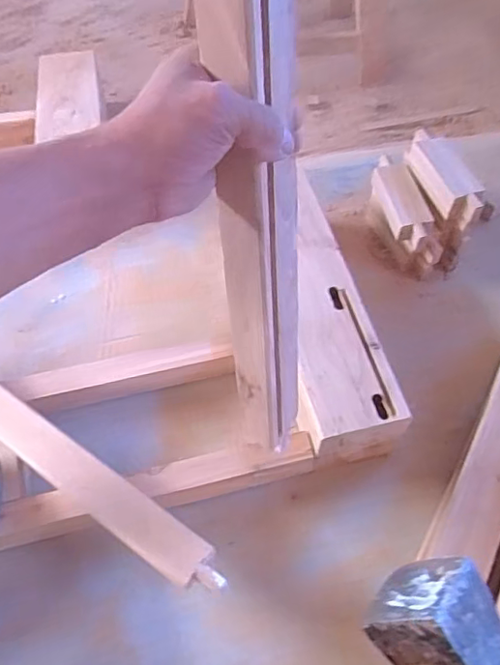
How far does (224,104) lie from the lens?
31.9cm

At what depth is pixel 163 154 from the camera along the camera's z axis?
0.319m

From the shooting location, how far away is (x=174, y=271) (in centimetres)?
94.8

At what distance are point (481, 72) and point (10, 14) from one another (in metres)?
1.263

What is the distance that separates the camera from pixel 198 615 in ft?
2.176

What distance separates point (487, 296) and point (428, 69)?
2.621 feet

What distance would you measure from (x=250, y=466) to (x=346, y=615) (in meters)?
0.201

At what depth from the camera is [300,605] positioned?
0.664 metres

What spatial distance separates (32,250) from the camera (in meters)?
0.308

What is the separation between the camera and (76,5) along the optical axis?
1609 millimetres

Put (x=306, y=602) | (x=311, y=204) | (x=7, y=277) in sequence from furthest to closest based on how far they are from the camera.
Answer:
1. (x=311, y=204)
2. (x=306, y=602)
3. (x=7, y=277)

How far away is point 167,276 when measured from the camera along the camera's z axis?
944mm

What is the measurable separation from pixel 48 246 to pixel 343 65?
125.5cm

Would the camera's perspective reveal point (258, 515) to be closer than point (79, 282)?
Yes

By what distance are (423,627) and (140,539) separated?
463 mm

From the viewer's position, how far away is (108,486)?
25.88 inches

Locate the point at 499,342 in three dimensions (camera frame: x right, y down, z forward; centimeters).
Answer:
(37.5, 1.5, 85.5)

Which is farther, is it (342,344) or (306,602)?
(342,344)

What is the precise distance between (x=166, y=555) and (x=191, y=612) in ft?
0.332

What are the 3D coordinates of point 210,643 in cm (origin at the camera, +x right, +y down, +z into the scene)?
(-4.5, 35.5, 64.8)

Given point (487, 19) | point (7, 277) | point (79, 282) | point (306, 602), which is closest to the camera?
point (7, 277)

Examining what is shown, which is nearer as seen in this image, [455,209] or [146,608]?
[146,608]

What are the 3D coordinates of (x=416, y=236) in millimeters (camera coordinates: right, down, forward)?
(254, -147, 872)
